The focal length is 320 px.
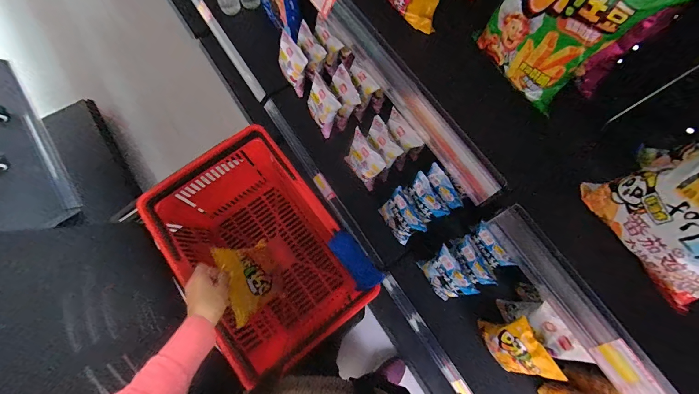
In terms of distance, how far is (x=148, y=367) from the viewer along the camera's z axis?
1.329 ft

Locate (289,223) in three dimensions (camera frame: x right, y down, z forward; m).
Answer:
(-0.171, 0.075, 0.908)

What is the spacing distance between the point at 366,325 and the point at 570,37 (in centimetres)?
132.0

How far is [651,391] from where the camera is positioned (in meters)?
0.342

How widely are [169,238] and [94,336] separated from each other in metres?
0.213

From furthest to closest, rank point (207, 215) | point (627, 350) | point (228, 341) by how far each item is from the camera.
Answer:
point (207, 215), point (228, 341), point (627, 350)

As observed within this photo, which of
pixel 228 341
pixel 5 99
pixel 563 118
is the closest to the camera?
pixel 228 341

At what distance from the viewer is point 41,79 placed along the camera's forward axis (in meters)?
2.065

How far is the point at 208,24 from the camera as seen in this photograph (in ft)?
3.824

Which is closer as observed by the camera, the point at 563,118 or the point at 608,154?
the point at 608,154

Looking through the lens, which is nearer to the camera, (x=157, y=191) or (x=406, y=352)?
(x=157, y=191)

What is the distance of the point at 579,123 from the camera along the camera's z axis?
0.634 metres

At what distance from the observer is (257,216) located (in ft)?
2.969

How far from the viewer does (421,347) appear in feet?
3.330

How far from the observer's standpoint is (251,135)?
0.721 meters

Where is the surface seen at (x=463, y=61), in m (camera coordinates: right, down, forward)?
(0.261, -0.311, 0.725)

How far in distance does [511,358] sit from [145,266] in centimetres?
89.7

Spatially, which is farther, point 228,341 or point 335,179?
point 335,179

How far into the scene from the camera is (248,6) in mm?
1145

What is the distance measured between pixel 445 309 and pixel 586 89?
2.578 feet

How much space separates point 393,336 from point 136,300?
2.555 ft

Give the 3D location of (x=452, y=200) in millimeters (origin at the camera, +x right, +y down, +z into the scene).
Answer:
(274, 10, 840)

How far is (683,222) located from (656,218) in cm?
2.0
